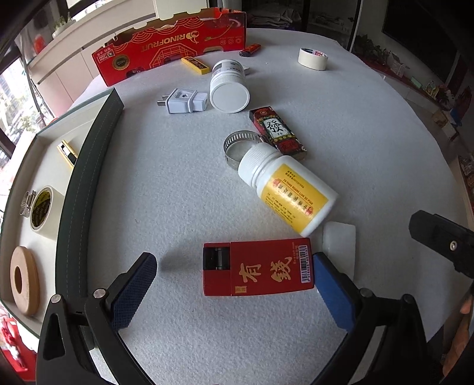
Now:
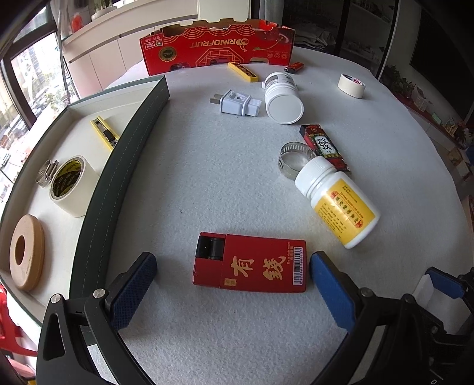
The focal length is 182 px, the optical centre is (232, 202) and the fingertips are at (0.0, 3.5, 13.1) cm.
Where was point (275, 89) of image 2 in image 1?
[217, 79]
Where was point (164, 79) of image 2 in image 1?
[114, 91]
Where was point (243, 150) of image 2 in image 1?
[190, 149]
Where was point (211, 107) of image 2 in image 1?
[160, 109]
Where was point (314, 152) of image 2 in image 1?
[262, 138]
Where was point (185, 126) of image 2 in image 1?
[137, 134]
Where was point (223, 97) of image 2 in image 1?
[168, 98]
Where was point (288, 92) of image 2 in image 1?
[230, 80]
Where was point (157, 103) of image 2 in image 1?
[111, 116]
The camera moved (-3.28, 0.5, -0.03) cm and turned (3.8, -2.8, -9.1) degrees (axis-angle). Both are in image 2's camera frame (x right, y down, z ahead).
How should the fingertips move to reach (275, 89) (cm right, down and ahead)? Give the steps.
Match in image 1: (217, 79)
Lens distortion: too large to triangulate
Depth by eye ≈ 15.6 cm
Right of the camera ≈ 4.3 cm
Down from the camera ≈ -11.4 cm
From the fingertips = (right, down, depth) - fingertips = (4.3, -11.4, 15.6) - (0.0, 3.5, 13.1) = (4.3, -14.9, 2.5) cm
Between the fingers? no
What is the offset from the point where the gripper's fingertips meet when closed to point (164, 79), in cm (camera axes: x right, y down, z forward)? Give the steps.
Match in image 1: (114, 91)
Lens distortion: too large to triangulate
Depth by eye ≈ 18.0 cm
Right of the camera ≈ -8.6 cm
Down from the camera ≈ -15.5 cm
From the fingertips = (right, down, depth) - fingertips = (-8.6, -15.5, 18.0) - (0.0, 3.5, 13.1) = (-8.6, -19.0, 4.9) cm
Between the fingers? no
